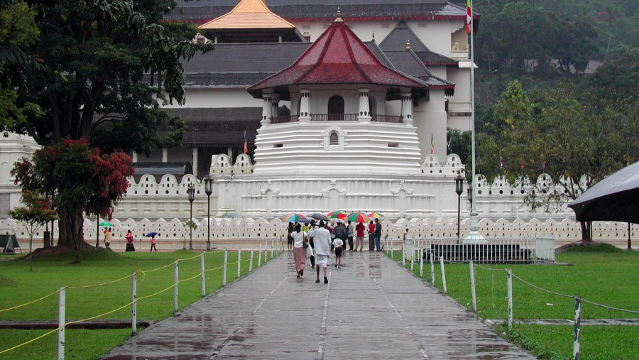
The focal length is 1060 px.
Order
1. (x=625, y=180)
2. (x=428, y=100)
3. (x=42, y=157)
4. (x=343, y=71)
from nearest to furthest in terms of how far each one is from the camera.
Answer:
(x=625, y=180) < (x=42, y=157) < (x=343, y=71) < (x=428, y=100)

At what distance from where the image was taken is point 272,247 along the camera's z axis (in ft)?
131

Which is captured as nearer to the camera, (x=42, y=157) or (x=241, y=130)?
(x=42, y=157)

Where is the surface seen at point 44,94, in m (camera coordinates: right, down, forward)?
(-8.71, -2.72, 33.66)

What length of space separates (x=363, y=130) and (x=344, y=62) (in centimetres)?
412

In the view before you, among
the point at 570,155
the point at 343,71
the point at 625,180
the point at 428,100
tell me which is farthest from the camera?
the point at 428,100

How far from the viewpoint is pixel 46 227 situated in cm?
3841

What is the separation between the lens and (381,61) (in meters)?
65.1

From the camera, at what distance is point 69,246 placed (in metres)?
34.5

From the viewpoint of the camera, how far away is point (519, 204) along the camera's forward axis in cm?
5319

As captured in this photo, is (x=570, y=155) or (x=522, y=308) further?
(x=570, y=155)

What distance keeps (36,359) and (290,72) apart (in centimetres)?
4608

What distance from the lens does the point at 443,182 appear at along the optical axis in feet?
179

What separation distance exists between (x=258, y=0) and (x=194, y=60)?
9.28 metres

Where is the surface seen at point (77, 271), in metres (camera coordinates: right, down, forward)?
(-6.72, 2.54, 29.44)

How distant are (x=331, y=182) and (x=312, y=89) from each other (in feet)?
21.2

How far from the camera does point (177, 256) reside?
125 ft

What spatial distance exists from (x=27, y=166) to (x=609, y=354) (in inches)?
932

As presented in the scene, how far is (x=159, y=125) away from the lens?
124 feet

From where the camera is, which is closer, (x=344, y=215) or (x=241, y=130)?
(x=344, y=215)

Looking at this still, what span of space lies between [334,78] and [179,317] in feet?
132

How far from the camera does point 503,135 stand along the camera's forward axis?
61.7m

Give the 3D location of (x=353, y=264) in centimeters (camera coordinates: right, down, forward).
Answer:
(103, 258, 3241)
